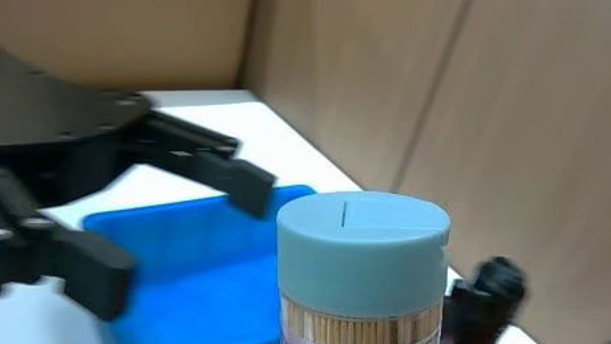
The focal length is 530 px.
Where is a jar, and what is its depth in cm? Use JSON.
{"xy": [363, 266], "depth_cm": 11.9}
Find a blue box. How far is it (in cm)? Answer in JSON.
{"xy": [194, 330], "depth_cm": 45.4}
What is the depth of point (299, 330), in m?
0.13
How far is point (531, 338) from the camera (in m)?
0.58
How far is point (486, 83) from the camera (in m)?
0.57
